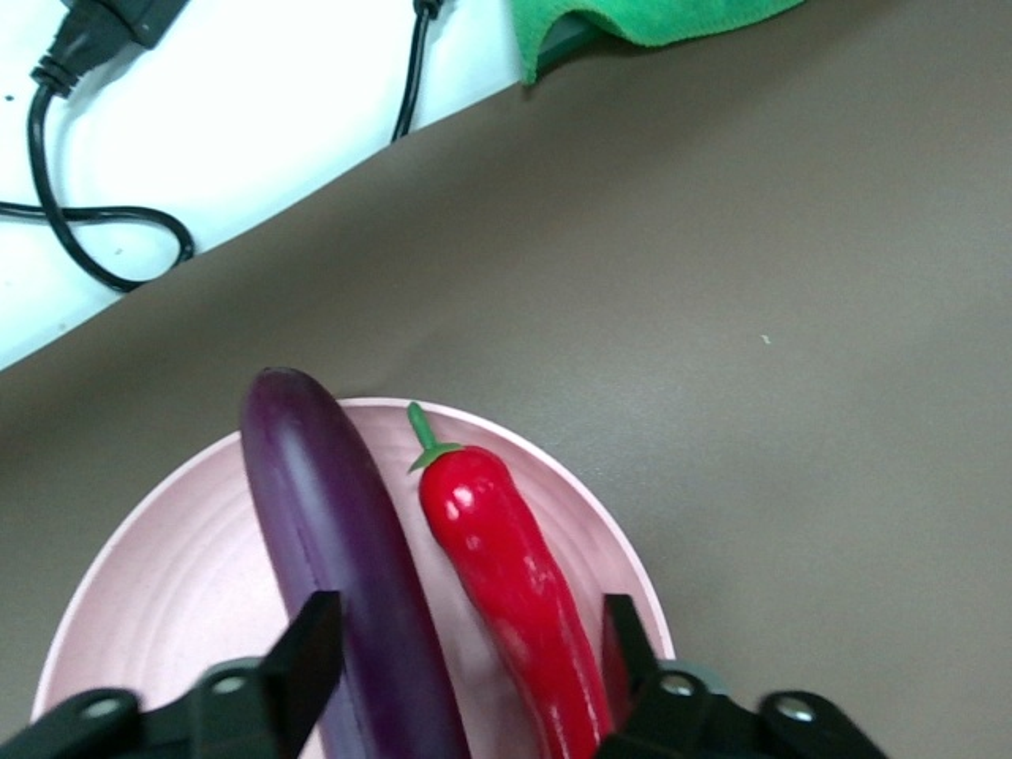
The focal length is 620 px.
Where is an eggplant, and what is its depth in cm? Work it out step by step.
Position in the image: (328, 521)
Edge pixels: (281, 588), (408, 551)
Span in the image = √((408 − 281)² + (588 − 551)²) = 132 px
Actual span ≈ 3.5 cm
Depth = focal length × actual span ÷ span in the image = 620 × 3.5 ÷ 132 = 16.4 cm
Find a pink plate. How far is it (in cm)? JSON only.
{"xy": [177, 596], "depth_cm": 21.0}
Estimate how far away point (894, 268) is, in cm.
24.8
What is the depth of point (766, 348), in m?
0.239
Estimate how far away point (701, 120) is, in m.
0.265
